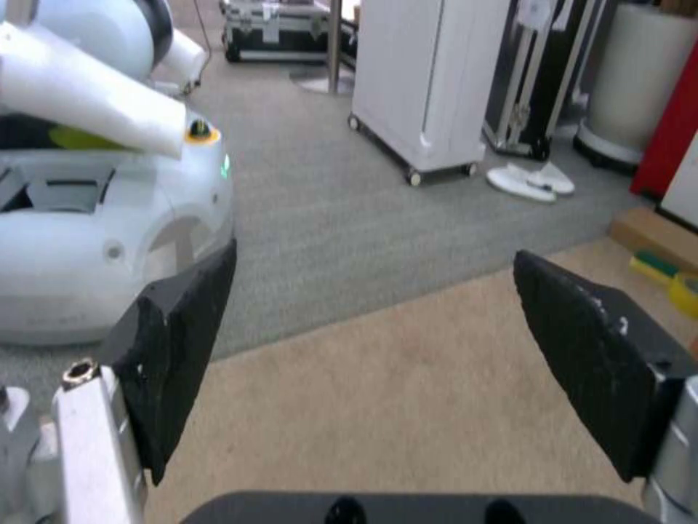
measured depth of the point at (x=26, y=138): 70.5 cm
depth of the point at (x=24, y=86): 51.1 cm
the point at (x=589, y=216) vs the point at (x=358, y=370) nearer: the point at (x=358, y=370)
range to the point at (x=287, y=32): 242.2 cm
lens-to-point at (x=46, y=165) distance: 69.8 cm
